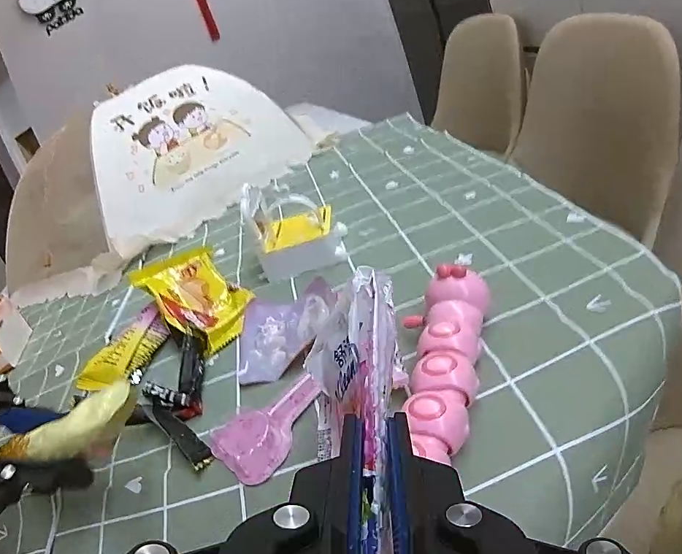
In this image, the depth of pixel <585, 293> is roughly 24.5 cm.
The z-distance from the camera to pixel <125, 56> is 174.2 cm.
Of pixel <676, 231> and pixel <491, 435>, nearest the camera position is pixel <491, 435>.
